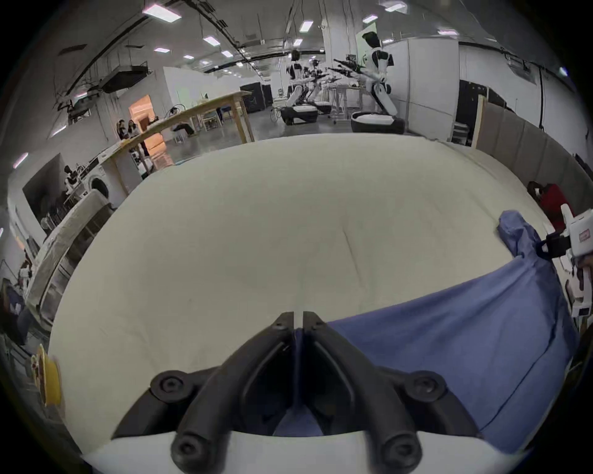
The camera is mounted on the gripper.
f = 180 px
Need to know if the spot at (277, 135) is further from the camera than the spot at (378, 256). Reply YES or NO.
YES.
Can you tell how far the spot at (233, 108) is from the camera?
Around 112.0 centimeters.
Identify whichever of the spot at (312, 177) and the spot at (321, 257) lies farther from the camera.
The spot at (312, 177).
